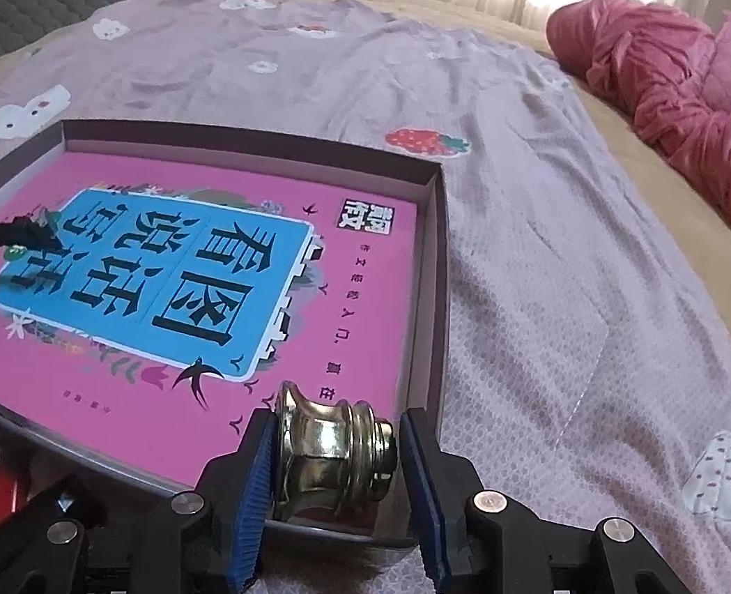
Operator: Which is farther out, the surface at 359,201 or the surface at 315,486?
Robot: the surface at 359,201
Operator: Find the distance between the surface at 51,518 and the camera. No need to be exact.
Robot: approx. 10 cm
Operator: the depth at the surface at 240,302? No need to be exact.
Robot: approx. 19 cm
Operator: Find the depth of the surface at 562,196. No need to be exact.
Robot: approx. 33 cm
Operator: How far is the surface at 562,196 from the surface at 240,302? No need to be exact.
Robot: approx. 28 cm
Operator: Is the surface at 607,118 less than 100 cm away from where the picture was taken?
Robot: yes
